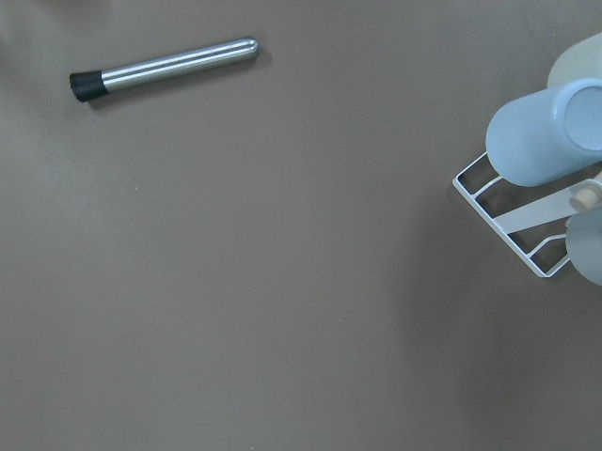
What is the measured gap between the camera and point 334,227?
457 mm

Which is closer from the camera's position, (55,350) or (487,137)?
(487,137)

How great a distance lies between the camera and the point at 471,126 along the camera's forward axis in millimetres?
463

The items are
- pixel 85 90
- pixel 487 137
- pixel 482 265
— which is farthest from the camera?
pixel 85 90

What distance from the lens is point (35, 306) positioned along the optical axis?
1.529ft

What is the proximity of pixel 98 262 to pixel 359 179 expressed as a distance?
11.53 inches

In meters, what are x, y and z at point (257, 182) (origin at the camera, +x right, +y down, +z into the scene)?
(-0.047, -0.049, 0.470)

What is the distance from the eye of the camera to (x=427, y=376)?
43.0 cm

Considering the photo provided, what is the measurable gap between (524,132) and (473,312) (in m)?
0.190

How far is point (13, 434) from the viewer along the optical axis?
1.469 feet

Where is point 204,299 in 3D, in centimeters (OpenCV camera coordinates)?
(-10.1, 7.4, 45.5)

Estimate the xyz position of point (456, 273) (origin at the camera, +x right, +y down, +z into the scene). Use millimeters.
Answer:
(157, 46, 442)

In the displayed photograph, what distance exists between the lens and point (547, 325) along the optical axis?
0.429 metres

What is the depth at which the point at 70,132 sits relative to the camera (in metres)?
0.492

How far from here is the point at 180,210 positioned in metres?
0.471

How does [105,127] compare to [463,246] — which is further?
[105,127]

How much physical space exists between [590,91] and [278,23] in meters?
0.328

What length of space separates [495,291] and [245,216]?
0.266 meters

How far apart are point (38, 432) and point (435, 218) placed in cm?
46.4

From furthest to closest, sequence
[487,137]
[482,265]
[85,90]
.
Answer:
[85,90], [482,265], [487,137]

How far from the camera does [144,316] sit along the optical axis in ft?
1.499

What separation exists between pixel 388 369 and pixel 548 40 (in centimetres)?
38.9
